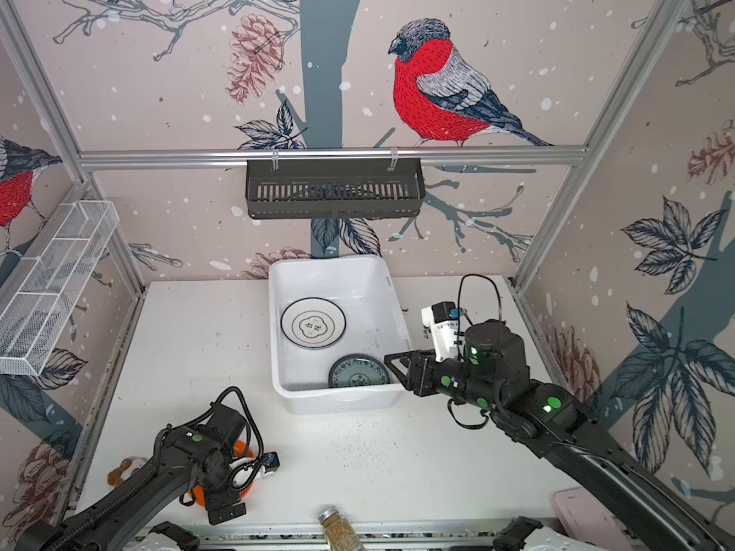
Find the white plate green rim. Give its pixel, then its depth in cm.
(308, 322), 111.1 cm
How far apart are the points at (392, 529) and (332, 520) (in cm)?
14.0
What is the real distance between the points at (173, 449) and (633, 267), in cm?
93.1
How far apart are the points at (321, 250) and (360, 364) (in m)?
0.374
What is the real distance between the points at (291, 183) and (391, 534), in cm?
80.6
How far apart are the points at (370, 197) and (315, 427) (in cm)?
61.0
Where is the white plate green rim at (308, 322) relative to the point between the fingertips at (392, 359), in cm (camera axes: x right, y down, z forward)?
-14.9, -6.0, 40.0
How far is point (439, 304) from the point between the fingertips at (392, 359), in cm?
14.1
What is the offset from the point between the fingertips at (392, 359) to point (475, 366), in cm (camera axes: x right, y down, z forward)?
7.5, -0.8, -17.4
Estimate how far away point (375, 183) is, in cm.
96.0
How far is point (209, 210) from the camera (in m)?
1.084
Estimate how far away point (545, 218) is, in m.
1.086
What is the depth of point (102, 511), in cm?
46.7
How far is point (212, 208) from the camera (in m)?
1.081
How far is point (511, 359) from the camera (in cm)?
50.5
